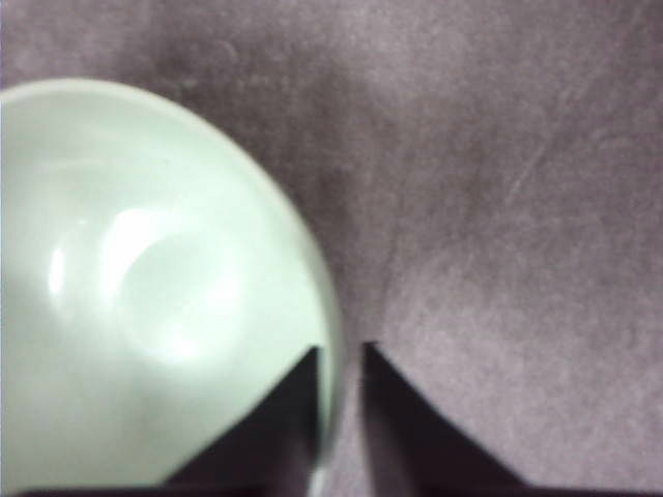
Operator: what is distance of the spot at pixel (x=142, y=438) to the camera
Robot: 0.156 metres.
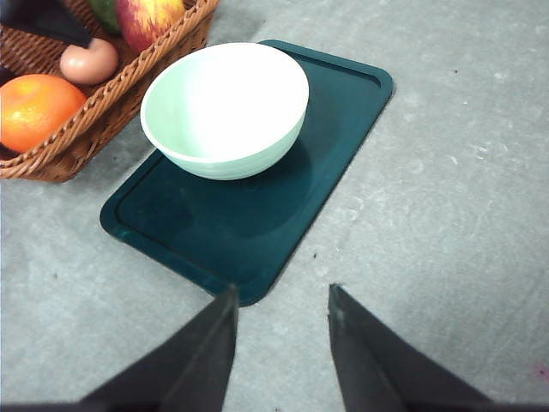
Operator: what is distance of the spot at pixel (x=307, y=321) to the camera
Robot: 0.267 metres.
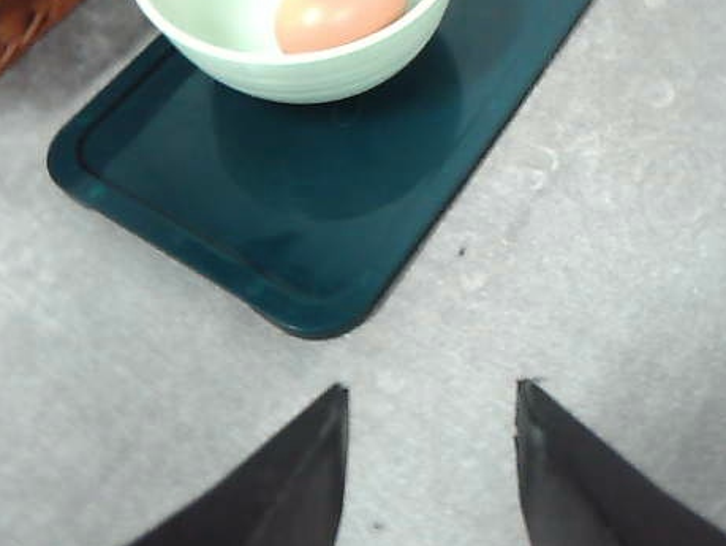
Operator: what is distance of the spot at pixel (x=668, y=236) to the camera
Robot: 0.275 metres.
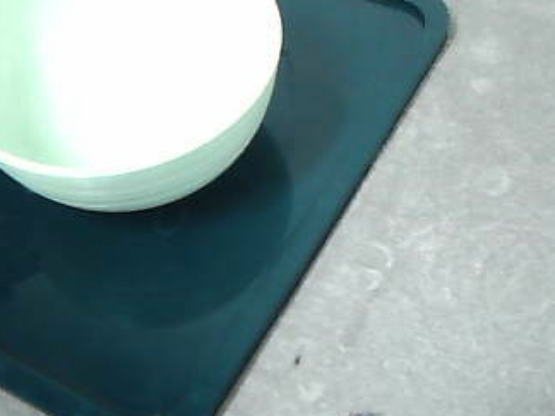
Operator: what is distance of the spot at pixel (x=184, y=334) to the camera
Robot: 0.295 metres.
